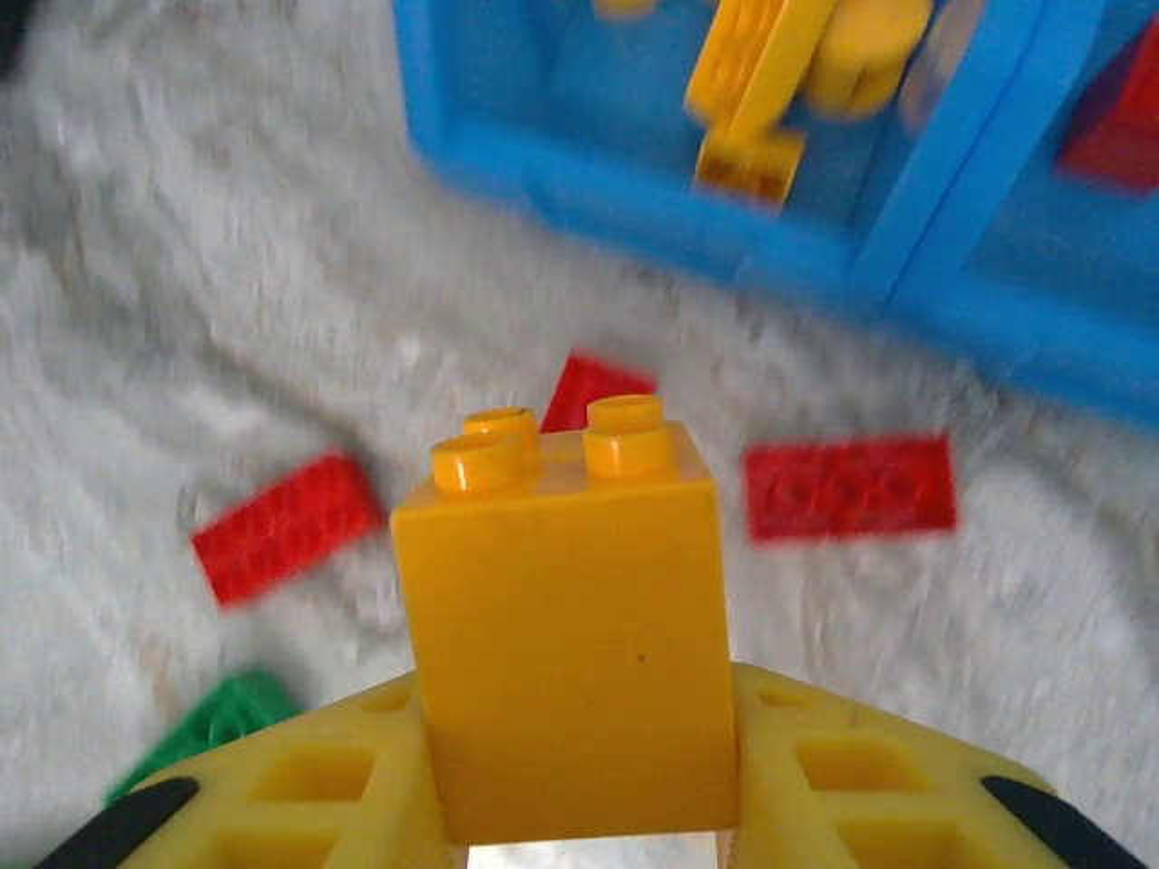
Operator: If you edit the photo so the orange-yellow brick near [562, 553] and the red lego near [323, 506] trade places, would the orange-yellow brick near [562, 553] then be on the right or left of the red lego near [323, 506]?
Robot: Left
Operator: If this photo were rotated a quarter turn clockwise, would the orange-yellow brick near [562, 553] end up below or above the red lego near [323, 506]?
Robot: Below
